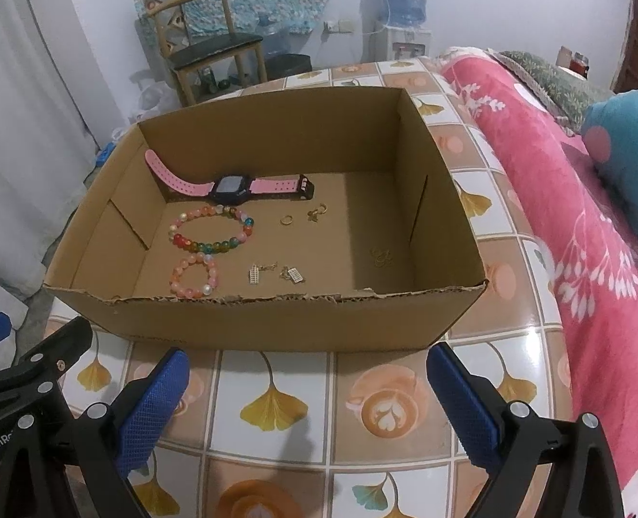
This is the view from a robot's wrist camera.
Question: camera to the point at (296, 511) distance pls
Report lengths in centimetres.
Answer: 16.7 cm

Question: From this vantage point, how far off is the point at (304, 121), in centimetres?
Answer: 29.1 cm

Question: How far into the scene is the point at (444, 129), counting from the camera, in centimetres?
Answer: 37.1 cm

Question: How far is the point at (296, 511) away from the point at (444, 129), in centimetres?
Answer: 47.3 cm

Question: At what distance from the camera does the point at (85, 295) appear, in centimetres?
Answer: 14.6 cm

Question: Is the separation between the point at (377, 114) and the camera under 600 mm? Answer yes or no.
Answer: Yes

